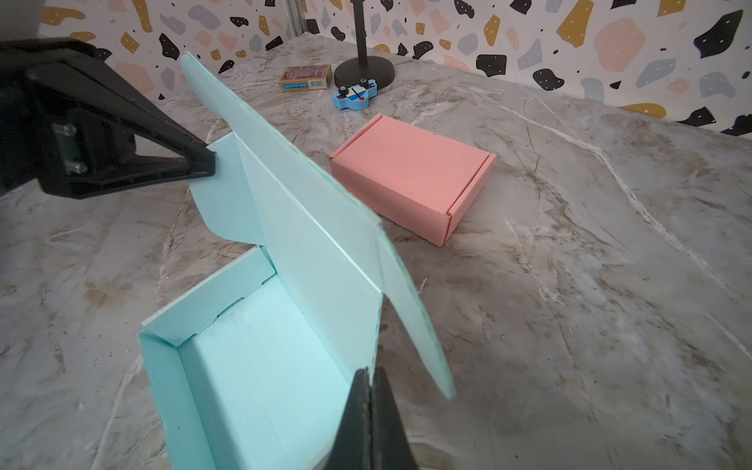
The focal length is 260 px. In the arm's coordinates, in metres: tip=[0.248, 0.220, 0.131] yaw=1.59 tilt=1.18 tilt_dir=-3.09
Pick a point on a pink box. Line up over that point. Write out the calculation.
Pink box: pixel (416, 175)
Spot straight below the gripper: (382, 427)
Offset right in the image ≈ 0.046 m
Offset up in the image ≈ 0.193 m
Image right, in the arm's axes = (cos(yaw), sin(yaw)) = (cos(1.59), sin(1.59)) = (-0.019, 1.000)
Image up, in the arm's axes = (-sin(yaw), cos(yaw)) = (-1.000, -0.019)
Move = offset right × image right + offset up × image up = 0.046 × (-0.019, 1.000) + 0.193 × (-1.000, -0.019) = (-0.194, 0.042) m
New position = tip + move = (0.248, 0.220) + (-0.194, 0.042) = (0.054, 0.262) m
Distance to move = √((-0.194)² + 0.042²) = 0.198 m
Already lined up (within 0.02 m)? 0.198 ≥ 0.02, so no
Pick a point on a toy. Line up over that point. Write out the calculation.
Toy: pixel (353, 96)
Spot straight below the gripper: (382, 427)
Offset right in the image ≈ -0.026 m
Offset up in the image ≈ 0.413 m
Image right, in the arm's axes = (cos(yaw), sin(yaw)) = (cos(1.59), sin(1.59)) = (-0.019, 1.000)
Image up, in the arm's axes = (-sin(yaw), cos(yaw)) = (-1.000, -0.019)
Move = offset right × image right + offset up × image up = -0.026 × (-0.019, 1.000) + 0.413 × (-1.000, -0.019) = (-0.413, -0.034) m
New position = tip + move = (0.248, 0.220) + (-0.413, -0.034) = (-0.165, 0.186) m
Distance to move = √((-0.413)² + (-0.034)²) = 0.414 m
Already lined up (within 0.02 m)? 0.414 ≥ 0.02, so no
